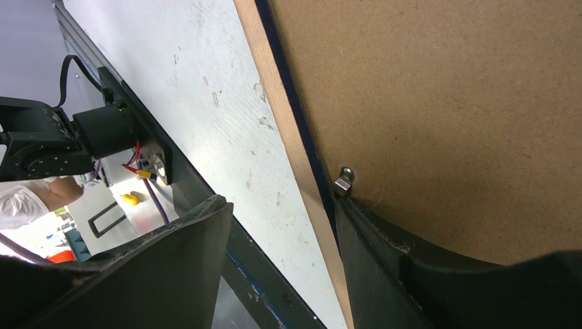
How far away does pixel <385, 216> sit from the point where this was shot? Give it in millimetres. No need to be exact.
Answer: 147 millimeters
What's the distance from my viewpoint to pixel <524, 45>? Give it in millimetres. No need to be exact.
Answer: 86 millimeters
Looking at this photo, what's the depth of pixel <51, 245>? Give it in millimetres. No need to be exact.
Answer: 2470 millimeters
